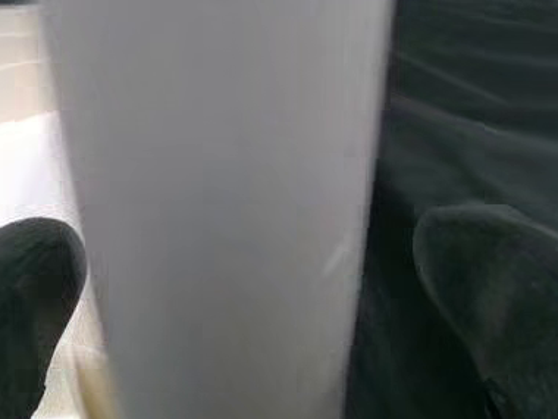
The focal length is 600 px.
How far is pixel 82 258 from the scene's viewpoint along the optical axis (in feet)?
0.26

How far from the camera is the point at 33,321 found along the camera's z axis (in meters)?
0.07

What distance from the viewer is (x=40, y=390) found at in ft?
0.25

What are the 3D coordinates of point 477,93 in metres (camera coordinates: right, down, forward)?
(0.103, -0.061, 0.320)

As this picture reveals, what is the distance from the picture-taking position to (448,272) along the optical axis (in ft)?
0.31

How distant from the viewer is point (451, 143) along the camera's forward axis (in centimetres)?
27.4

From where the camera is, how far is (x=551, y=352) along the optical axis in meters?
0.07

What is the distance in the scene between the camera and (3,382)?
2.56 inches

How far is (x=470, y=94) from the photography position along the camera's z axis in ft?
1.04

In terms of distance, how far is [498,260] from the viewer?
85 mm

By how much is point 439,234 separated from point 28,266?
0.06 metres

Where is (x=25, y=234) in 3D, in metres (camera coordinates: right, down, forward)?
(-0.036, 0.004, 0.080)

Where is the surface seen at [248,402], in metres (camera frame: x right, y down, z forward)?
(-0.005, 0.029, 0.093)
